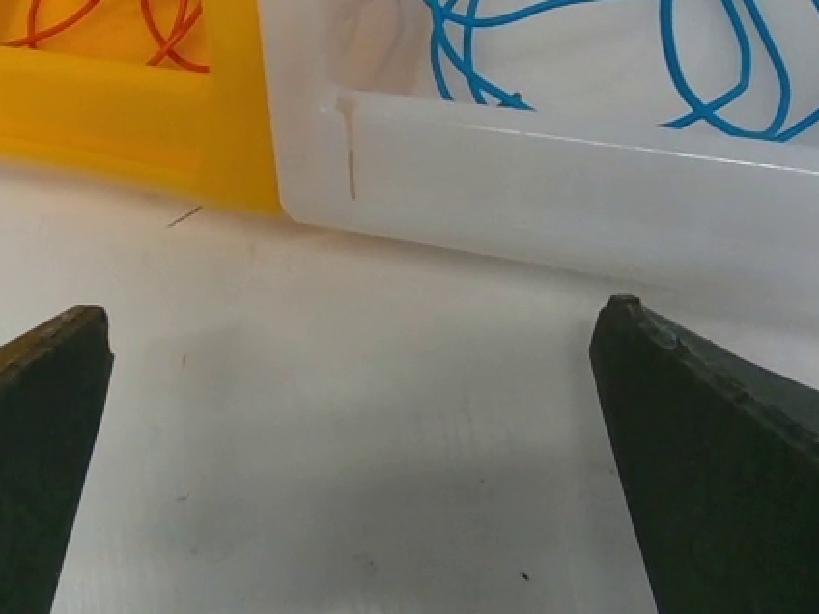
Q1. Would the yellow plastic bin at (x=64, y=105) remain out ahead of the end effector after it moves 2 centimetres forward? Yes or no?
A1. Yes.

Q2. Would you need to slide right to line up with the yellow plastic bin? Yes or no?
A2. No.

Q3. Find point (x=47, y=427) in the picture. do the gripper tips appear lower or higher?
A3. Higher.

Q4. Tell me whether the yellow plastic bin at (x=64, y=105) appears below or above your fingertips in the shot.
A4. Above.

